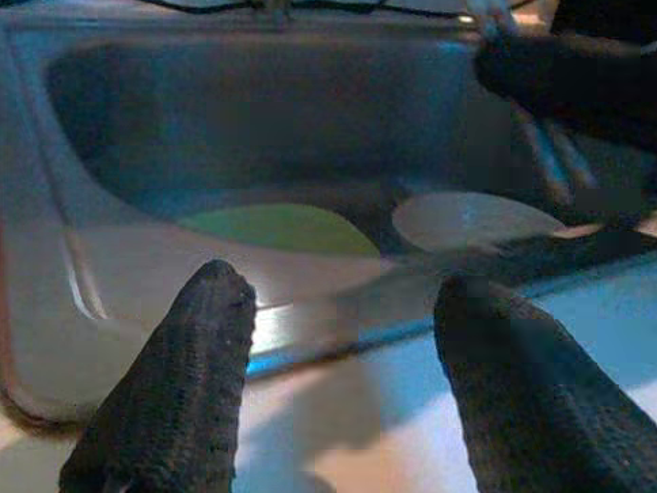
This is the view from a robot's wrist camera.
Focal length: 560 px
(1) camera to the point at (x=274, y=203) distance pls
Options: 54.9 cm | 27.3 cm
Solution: 54.9 cm
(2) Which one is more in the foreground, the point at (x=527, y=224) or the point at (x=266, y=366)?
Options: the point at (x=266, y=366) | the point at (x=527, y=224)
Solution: the point at (x=266, y=366)
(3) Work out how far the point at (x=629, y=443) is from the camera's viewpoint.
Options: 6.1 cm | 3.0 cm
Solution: 6.1 cm
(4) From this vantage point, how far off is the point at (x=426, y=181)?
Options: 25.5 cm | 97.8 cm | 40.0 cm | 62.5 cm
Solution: 62.5 cm
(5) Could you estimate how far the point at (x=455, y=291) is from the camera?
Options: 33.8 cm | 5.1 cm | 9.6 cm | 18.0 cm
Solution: 9.6 cm
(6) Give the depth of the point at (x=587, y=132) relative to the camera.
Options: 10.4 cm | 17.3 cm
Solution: 17.3 cm
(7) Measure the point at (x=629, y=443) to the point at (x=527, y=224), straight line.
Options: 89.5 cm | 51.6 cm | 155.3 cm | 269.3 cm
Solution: 51.6 cm
